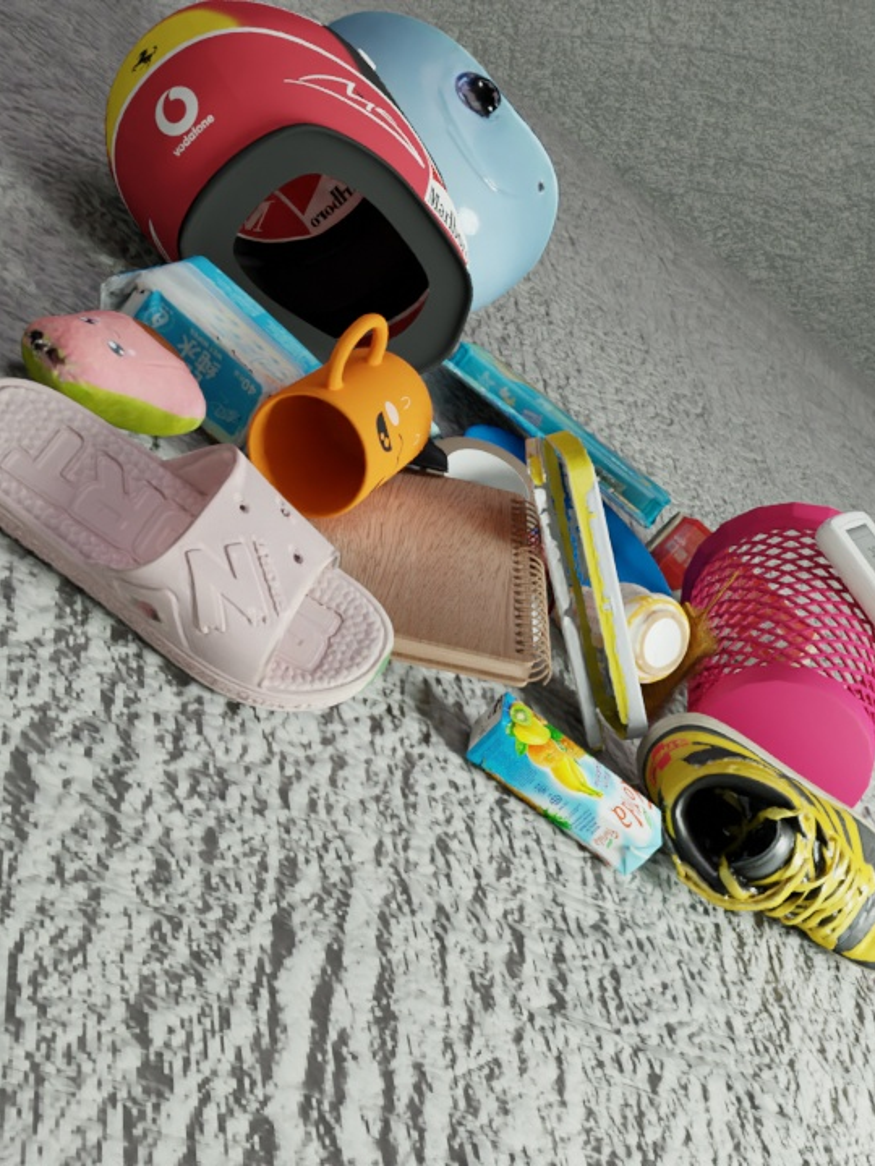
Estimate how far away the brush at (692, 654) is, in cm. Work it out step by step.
Edge pixels: (702, 608), (652, 719)
Real size across the view ≈ 8.6 cm
Apparent size = sqrt((702 - 652)^2 + (719 - 608)^2) = 122 px
Focal length ≈ 1490 px
Depth = focal length * real size / apparent size = 1490 * 8.6 / 122 = 105.0 cm
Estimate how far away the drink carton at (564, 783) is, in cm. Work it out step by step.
Edge pixels: (488, 725), (654, 853)
Real size across the view ≈ 12.2 cm
Apparent size = sqrt((654 - 488)^2 + (853 - 725)^2) = 210 px
Depth = focal length * real size / apparent size = 1490 * 12.2 / 210 = 86.6 cm
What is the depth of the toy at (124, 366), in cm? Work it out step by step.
Edge pixels: (30, 324), (203, 420)
Real size across the view ≈ 11.0 cm
Apparent size = sqrt((203 - 30)^2 + (420 - 324)^2) = 198 px
Depth = focal length * real size / apparent size = 1490 * 11.0 / 198 = 82.8 cm
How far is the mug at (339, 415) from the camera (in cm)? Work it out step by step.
Edge pixels: (274, 488), (411, 366)
Real size across the view ≈ 10.8 cm
Apparent size = sqrt((411 - 274)^2 + (488 - 366)^2) = 183 px
Depth = focal length * real size / apparent size = 1490 * 10.8 / 183 = 87.9 cm
